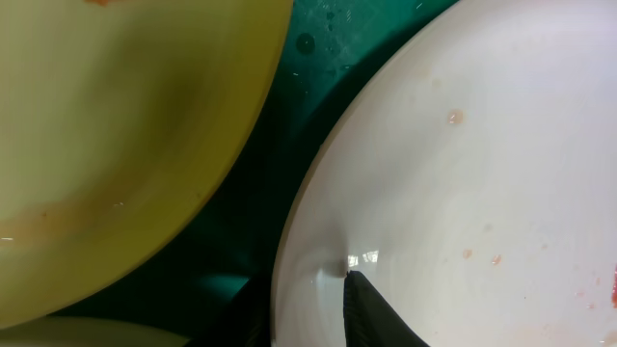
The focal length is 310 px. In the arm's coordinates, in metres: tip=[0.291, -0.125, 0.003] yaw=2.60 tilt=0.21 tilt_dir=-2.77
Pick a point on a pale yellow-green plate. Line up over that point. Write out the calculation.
Pale yellow-green plate: pixel (136, 76)
Spot straight below the gripper: (306, 281)
Gap right in the picture: about -0.042 m
Gap up in the picture: about 0.060 m
Picture right, in the arm's axes = (cos(yaw), sin(yaw)) = (cos(2.60), sin(2.60)) = (-0.857, 0.516)
Picture up, in the arm's axes = (-sin(yaw), cos(yaw)) = (-0.516, -0.857)
Move = gap right * picture right + gap up * picture up = -0.042 * (-0.857, 0.516) + 0.060 * (-0.516, -0.857) = (0.005, -0.073) m
Target = tip + move = (0.291, -0.125) + (0.005, -0.073) = (0.296, -0.198) m
Length of the move = sqrt(0.005^2 + (-0.073)^2) = 0.073 m
Lined up before the move (within 0.02 m)? 0.073 >= 0.02, so no
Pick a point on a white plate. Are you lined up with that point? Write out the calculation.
White plate: pixel (436, 198)
Spot straight below the gripper: (306, 281)
Gap right in the picture: about 0.043 m
Gap up in the picture: about 0.024 m
Picture right, in the arm's axes = (cos(yaw), sin(yaw)) = (cos(2.60), sin(2.60)) = (-0.857, 0.516)
Picture up, in the arm's axes = (-sin(yaw), cos(yaw)) = (-0.516, -0.857)
Move = gap right * picture right + gap up * picture up = 0.043 * (-0.857, 0.516) + 0.024 * (-0.516, -0.857) = (-0.049, 0.002) m
Target = tip + move = (0.291, -0.125) + (-0.049, 0.002) = (0.242, -0.123) m
Length of the move = sqrt((-0.049)^2 + 0.002^2) = 0.049 m
Lined up (within 0.02 m)? 0.049 >= 0.02, so no
